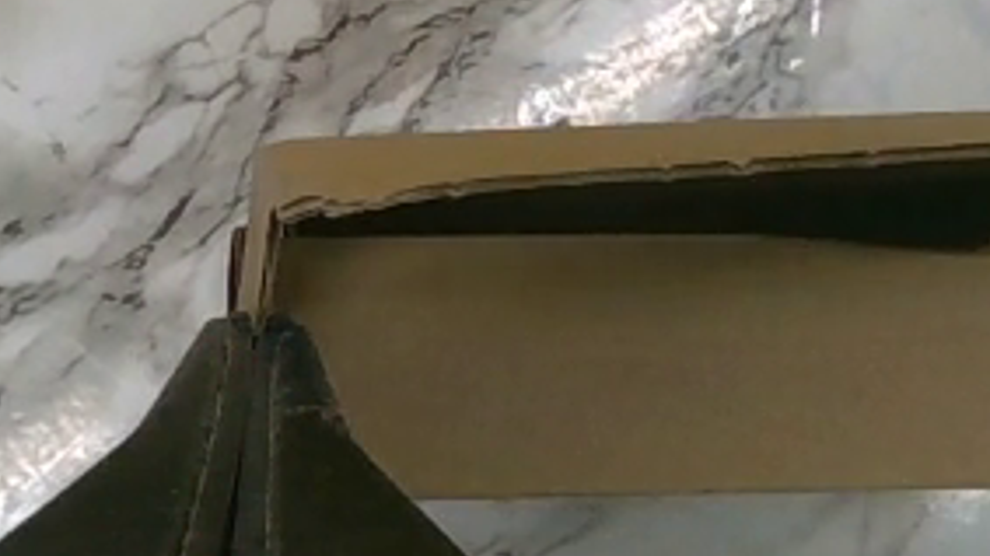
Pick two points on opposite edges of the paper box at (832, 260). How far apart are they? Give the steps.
Actual size ≈ 4.3 cm
Endpoints: (828, 122), (840, 489)
Apparent size = sqrt((840 - 828)^2 + (489 - 122)^2) = 367 px
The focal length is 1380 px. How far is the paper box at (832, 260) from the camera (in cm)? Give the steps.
Distance = focal length * actual size / apparent size = 1380 * 4.3 / 367 = 16.2 cm
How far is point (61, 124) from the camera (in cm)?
28.9
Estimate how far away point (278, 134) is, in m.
0.292
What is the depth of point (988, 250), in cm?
15.8
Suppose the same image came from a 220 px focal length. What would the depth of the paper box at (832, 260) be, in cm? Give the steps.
Distance = focal length * actual size / apparent size = 220 * 4.3 / 367 = 2.6 cm
